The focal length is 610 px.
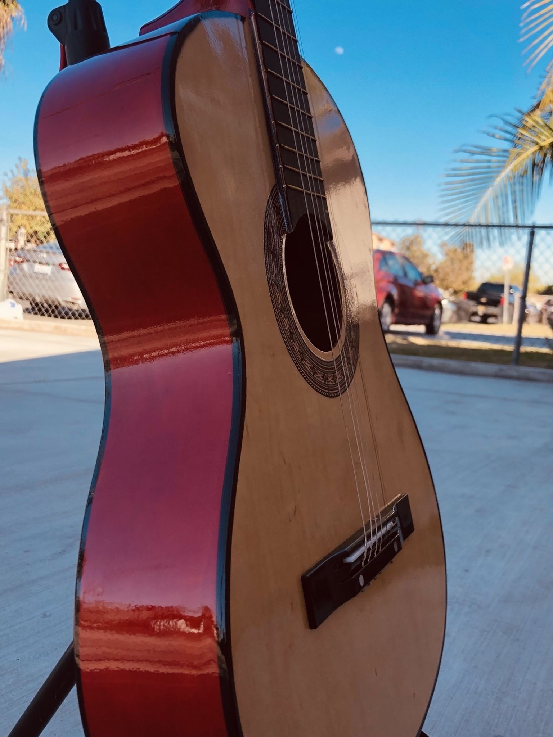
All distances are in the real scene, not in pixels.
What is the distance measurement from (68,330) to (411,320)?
438 centimetres

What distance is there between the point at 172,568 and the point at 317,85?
0.82 meters

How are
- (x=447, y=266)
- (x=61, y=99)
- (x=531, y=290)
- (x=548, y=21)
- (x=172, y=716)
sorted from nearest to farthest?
(x=172, y=716), (x=61, y=99), (x=548, y=21), (x=531, y=290), (x=447, y=266)

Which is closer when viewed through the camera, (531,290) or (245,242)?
(245,242)

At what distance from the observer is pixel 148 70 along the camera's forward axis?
636 mm

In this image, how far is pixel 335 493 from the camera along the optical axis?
775 millimetres

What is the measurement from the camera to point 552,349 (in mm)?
6383

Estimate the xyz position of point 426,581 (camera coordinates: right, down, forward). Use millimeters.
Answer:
(237, 336, 963)

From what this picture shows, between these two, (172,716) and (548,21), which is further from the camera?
(548,21)

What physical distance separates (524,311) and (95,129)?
16.3ft

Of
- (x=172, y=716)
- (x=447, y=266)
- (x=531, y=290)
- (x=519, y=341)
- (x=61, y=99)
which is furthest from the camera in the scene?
(x=447, y=266)

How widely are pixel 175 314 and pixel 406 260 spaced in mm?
7415

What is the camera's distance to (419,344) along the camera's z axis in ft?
24.3

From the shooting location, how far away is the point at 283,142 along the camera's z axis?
827 mm

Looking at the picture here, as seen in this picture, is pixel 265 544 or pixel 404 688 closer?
pixel 265 544

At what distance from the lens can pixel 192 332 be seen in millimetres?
691

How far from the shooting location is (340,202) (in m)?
1.05

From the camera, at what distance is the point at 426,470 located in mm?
1081

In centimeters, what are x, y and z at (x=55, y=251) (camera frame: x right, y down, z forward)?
(-236, -126, 654)

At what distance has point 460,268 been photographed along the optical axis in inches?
617

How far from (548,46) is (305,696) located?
464 cm

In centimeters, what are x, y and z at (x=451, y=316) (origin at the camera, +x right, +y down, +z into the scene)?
(323, -95, 1127)

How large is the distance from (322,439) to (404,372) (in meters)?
4.35
